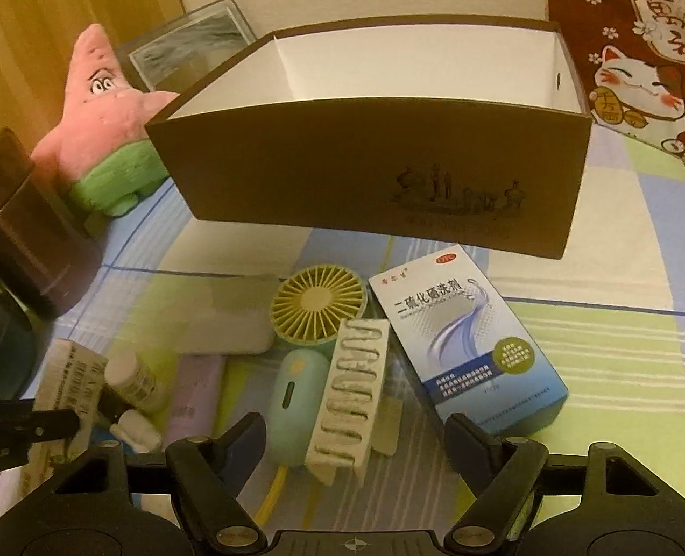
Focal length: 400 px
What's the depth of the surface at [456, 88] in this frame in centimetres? It's 42.2 cm away.
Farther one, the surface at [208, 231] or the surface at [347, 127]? The surface at [208, 231] lies farther out.
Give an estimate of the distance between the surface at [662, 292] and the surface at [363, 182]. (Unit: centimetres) Best guess: 23.5 cm.
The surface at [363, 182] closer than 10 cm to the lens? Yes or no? no
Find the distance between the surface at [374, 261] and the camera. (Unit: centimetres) The camera is 30.1 cm from the surface at [374, 261].
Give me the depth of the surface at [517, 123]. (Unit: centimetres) It's about 19.9 cm away.
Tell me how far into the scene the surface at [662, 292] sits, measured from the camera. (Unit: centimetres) It's roughly 22.5 cm from the lens.
